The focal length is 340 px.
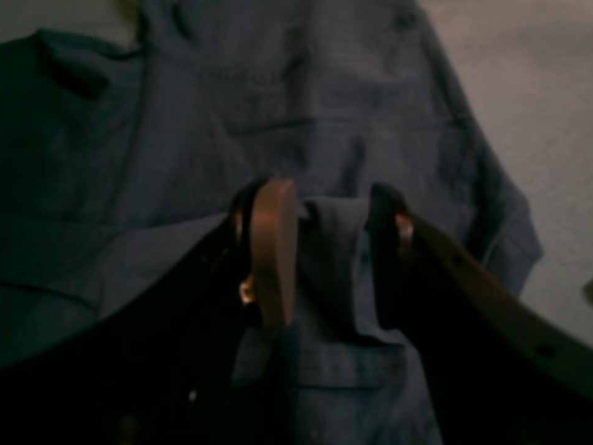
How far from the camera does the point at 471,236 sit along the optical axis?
16.4cm

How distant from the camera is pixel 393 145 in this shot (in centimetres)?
18.9

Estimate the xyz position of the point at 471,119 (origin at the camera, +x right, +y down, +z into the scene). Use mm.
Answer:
(96, -57, 177)

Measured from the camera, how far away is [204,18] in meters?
0.24

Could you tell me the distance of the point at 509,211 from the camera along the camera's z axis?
0.16 meters

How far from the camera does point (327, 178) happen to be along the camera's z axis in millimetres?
191

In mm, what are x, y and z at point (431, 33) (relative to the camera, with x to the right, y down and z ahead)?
(82, -115, 198)

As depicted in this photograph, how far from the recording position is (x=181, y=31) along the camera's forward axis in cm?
24.4

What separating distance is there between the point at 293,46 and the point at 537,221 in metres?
0.18

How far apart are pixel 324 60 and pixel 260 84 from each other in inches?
1.73

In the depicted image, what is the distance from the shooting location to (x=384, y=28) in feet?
0.69

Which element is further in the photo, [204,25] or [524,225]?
[204,25]

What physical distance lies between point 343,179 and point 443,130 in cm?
6.2

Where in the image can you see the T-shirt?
(279, 111)

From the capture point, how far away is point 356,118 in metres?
0.20

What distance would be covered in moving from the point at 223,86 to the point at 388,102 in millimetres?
108

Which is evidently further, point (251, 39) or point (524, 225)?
point (251, 39)
